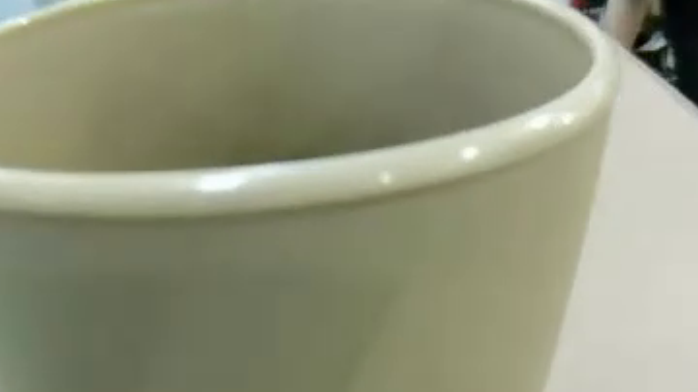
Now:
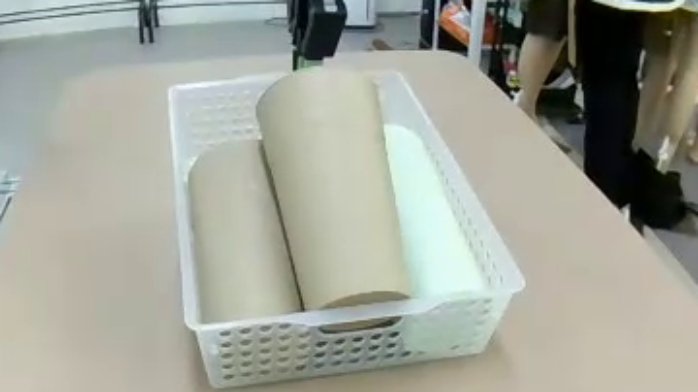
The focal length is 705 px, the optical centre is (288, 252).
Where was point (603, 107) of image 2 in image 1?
[692, 58]
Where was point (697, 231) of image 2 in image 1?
out of view
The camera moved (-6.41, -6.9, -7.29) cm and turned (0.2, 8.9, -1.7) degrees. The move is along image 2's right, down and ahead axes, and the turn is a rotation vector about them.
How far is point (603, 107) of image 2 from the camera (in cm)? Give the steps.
In image 1: (692, 58)
Lens distortion: too large to triangulate
Estimated depth ≈ 182.8 cm
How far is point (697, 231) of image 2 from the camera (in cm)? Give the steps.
In image 1: out of view, so can't triangulate
Estimated depth ≈ 214.9 cm
